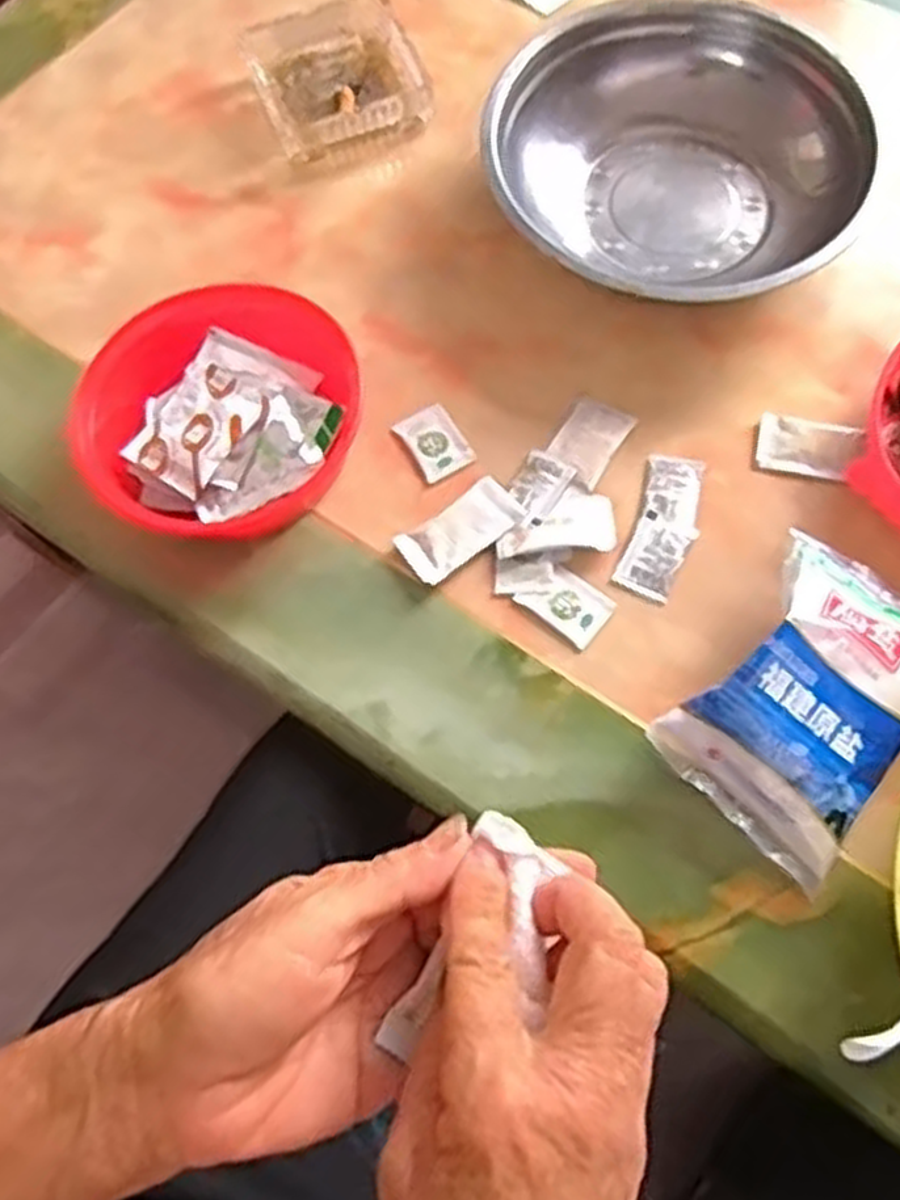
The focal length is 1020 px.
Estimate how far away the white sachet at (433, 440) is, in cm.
65.3
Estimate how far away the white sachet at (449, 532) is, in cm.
61.9
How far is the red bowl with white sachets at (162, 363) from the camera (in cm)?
63.3
